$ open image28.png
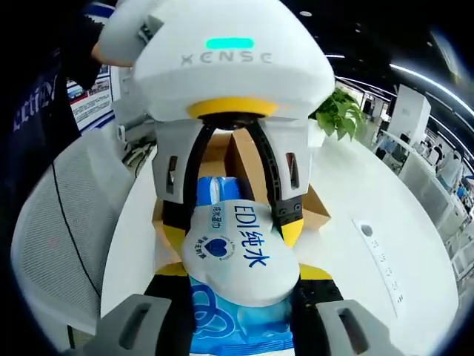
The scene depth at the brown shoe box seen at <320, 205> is 29.7 centimeters.
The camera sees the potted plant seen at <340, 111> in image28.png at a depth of 43.0 centimeters.
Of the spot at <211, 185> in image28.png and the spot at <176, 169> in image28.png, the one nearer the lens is the spot at <176, 169> in image28.png.
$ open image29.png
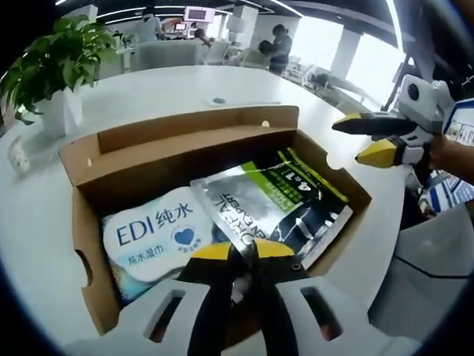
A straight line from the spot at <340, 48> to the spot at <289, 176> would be 531.8 centimeters long.
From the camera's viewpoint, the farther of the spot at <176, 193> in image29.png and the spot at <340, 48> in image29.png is the spot at <340, 48> in image29.png.
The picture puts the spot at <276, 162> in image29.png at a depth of 20.7 centimeters.
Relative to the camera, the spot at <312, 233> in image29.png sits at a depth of 14.1 centimeters.
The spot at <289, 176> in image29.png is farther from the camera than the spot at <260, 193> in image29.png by 2.7 centimeters.
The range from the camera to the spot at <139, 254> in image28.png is 22.6 centimeters.
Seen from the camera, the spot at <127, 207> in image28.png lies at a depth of 30.5 centimeters.
